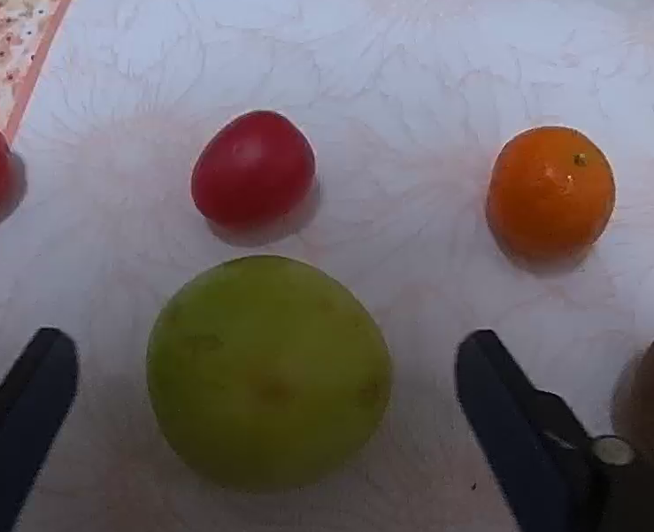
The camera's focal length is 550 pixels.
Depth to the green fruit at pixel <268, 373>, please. 9.4 centimeters
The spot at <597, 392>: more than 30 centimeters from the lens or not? no
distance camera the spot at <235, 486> 10.3 centimeters
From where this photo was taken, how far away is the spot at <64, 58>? 18.0 centimeters
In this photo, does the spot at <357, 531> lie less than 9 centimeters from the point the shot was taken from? no
